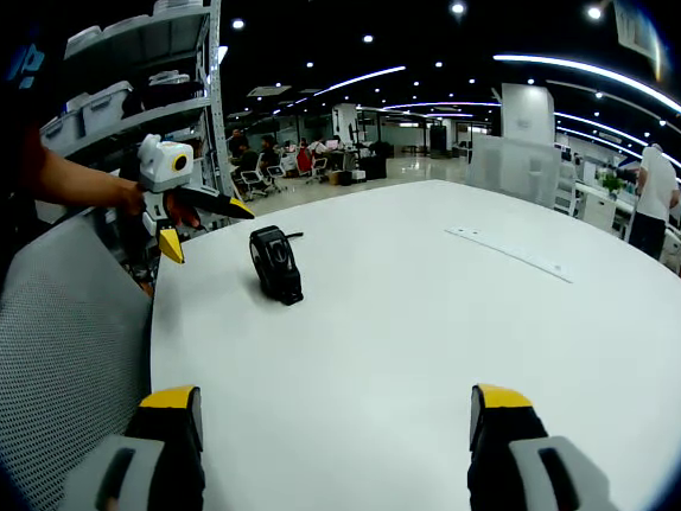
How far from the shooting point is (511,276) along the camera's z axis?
1.091 ft

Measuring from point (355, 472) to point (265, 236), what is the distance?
0.284m

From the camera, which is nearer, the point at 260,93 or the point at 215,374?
the point at 215,374

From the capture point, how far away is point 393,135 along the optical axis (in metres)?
5.552

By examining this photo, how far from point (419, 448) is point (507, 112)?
6.297m

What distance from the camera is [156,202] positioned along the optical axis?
27.2 cm

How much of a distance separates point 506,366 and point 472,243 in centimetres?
30.7

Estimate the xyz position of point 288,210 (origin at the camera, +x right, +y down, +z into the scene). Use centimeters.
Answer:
(-15.4, -13.6, 73.3)

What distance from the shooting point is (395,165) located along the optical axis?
5.284 metres

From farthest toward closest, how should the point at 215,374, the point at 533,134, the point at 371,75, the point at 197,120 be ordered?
the point at 371,75, the point at 533,134, the point at 197,120, the point at 215,374

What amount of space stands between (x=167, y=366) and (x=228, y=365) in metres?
0.082

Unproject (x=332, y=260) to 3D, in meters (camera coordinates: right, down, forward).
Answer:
(-0.013, 0.008, 0.420)

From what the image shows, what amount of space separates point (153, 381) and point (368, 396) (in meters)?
0.232

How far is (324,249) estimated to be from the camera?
0.460 meters

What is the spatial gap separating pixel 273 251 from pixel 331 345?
0.463 ft

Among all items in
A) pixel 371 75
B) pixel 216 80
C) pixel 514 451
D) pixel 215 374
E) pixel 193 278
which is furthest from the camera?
pixel 371 75

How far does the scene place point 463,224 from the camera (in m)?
0.542

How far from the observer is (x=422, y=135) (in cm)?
546.1

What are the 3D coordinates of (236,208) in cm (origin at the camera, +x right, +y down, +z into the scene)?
(-14.2, -6.7, 32.0)

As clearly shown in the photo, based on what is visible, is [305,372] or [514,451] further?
[305,372]

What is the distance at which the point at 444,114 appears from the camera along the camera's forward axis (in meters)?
5.291

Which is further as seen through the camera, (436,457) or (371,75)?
(371,75)

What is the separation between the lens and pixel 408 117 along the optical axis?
5540 millimetres
